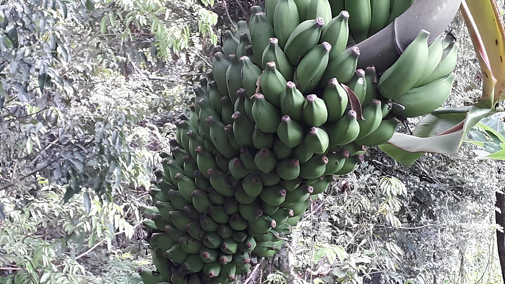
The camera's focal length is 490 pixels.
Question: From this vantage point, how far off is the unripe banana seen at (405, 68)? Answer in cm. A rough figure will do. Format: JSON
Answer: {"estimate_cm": 75}

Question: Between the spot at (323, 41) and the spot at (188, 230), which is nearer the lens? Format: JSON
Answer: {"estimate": "spot at (323, 41)"}

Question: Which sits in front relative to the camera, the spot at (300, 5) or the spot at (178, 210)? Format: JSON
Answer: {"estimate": "spot at (300, 5)"}

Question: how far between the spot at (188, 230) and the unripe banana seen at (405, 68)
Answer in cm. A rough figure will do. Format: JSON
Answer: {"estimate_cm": 49}

